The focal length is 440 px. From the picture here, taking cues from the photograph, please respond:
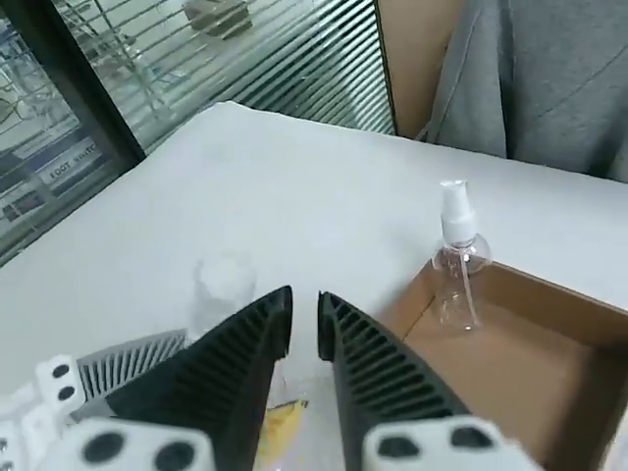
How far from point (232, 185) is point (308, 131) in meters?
0.150

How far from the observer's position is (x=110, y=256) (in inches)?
22.24

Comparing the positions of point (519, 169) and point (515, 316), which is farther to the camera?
point (519, 169)

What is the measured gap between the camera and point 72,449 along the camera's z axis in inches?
2.76

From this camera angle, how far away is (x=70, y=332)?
0.483 m

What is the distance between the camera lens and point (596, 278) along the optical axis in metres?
0.395

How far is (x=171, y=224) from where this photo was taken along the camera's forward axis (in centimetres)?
58.4

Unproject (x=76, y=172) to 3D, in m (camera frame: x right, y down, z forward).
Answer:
(-0.398, -0.102, 0.715)

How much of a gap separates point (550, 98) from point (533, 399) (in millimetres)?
339

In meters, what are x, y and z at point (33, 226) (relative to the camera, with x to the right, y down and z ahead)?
(-0.448, -0.015, 0.688)

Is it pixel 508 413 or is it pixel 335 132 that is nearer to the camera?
pixel 508 413

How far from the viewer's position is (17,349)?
483mm

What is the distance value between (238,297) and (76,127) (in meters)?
0.445

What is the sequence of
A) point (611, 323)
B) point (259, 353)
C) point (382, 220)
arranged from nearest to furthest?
point (259, 353), point (611, 323), point (382, 220)

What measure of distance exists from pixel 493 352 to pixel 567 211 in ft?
0.618

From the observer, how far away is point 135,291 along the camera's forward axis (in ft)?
1.662

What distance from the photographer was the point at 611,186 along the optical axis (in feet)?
1.528

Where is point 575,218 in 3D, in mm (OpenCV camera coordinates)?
(254, -17, 447)

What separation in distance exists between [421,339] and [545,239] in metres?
0.167

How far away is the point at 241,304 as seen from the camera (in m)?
0.459

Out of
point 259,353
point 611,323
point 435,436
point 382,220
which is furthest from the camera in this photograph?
point 382,220

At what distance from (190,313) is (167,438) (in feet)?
1.344

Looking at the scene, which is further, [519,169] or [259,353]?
[519,169]
